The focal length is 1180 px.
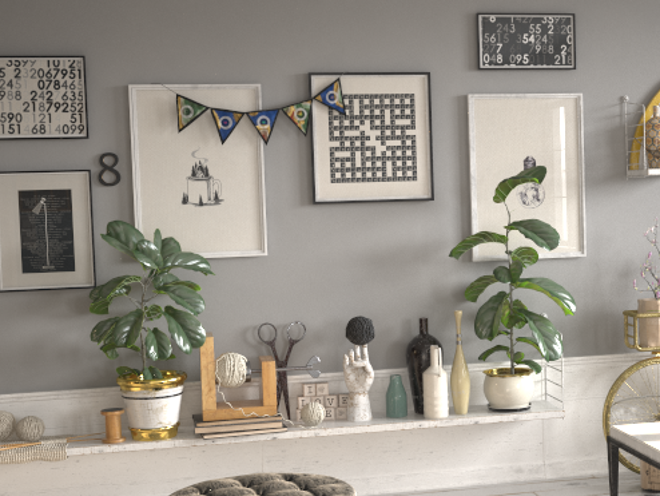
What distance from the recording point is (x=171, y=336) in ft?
16.9

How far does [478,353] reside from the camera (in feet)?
18.7

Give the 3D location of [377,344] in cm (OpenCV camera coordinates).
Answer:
(23, 46, 564)

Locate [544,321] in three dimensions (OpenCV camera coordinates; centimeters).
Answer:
(100, 34, 545)

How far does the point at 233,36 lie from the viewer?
550 centimetres

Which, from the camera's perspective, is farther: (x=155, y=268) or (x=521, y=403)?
(x=521, y=403)

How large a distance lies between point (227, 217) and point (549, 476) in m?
2.02

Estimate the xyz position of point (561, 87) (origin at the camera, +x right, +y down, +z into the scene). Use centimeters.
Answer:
(113, -79, 571)

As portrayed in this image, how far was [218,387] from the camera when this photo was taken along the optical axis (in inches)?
208

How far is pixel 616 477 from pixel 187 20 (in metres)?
2.78

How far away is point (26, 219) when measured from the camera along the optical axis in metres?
5.40

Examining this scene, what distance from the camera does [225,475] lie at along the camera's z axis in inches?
220

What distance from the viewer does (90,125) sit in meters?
5.44

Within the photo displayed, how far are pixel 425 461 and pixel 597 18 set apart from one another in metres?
2.33

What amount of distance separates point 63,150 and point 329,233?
124 cm

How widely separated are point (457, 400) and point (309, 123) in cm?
146

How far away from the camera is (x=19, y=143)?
5.41 m

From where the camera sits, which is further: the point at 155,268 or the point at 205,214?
the point at 205,214

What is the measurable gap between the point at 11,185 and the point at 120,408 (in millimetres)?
1091

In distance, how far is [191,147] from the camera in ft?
18.0

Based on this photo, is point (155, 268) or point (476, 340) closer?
point (155, 268)
